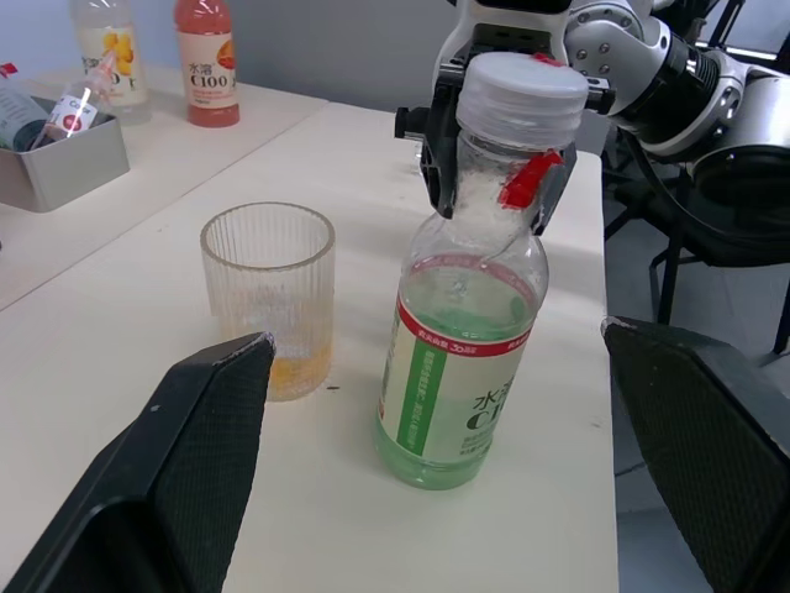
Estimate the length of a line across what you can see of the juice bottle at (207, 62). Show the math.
Actual size ≈ 5.9 cm
Endpoints: (183, 65), (234, 59)
Size in the image = √((234 - 183)² + (65 - 59)²) = 51 px
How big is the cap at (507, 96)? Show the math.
Actual size ≈ 3.6 cm
Endpoints: (464, 88), (581, 112)
Size in the image = √((581 - 464)² + (112 - 88)²) = 119 px
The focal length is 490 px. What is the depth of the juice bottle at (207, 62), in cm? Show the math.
Distance = focal length · actual size / size in the image = 490 · 5.9 / 51 = 56.7 cm
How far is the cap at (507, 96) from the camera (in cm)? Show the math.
Distance = focal length · actual size / size in the image = 490 · 3.6 / 119 = 14.8 cm
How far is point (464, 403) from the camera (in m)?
0.203
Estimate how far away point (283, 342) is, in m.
0.257
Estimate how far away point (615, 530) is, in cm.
23.6
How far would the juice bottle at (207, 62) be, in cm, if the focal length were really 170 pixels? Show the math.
Distance = focal length · actual size / size in the image = 170 · 5.9 / 51 = 19.7 cm
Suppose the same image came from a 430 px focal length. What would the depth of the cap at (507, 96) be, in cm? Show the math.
Distance = focal length · actual size / size in the image = 430 · 3.6 / 119 = 13.0 cm
